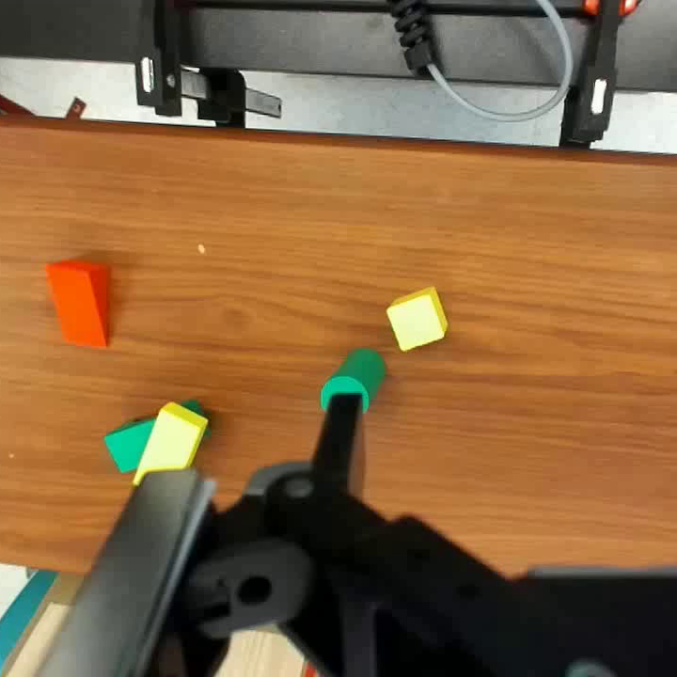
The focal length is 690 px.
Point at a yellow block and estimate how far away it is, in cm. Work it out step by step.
Location: (175, 438)
Opposite edges: (147, 441), (194, 458)
Size in pixels = √((194 − 147)² + (458 − 441)²) = 50 px
Physical size ≈ 3.4 cm
Depth = focal length × physical size / size in pixels = 690 × 3.4 / 50 = 46.9 cm
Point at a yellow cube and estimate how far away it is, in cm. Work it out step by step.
Location: (417, 319)
Opposite edges: (391, 328), (444, 310)
Size in pixels = √((444 − 391)² + (328 − 310)²) = 56 px
Physical size ≈ 3.5 cm
Depth = focal length × physical size / size in pixels = 690 × 3.5 / 56 = 43.1 cm
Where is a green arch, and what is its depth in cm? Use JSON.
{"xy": [130, 443], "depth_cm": 48.0}
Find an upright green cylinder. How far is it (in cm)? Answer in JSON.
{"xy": [360, 370], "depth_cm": 42.6}
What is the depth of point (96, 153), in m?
0.454
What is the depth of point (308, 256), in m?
0.456
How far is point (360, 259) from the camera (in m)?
0.452
